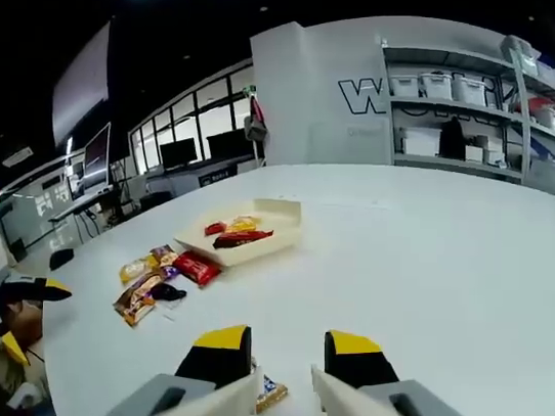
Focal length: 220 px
### Need the farther of pixel 190,186 and pixel 329,159 from the camera.
pixel 190,186

### How much distance separates the camera from pixel 206,96? A rough figure will do.
364 centimetres

### Does the camera see pixel 352,236 from a shorter distance than pixel 280,141? True or false?
true

### how about pixel 335,216, is it farther than 50 centimetres from the camera
True or false?
false

### What is the distance between the camera and pixel 345,170? A rough figure will do.
88 centimetres

### Any idea how far pixel 345,170 is from pixel 190,186? A rough figure will do.
181 centimetres

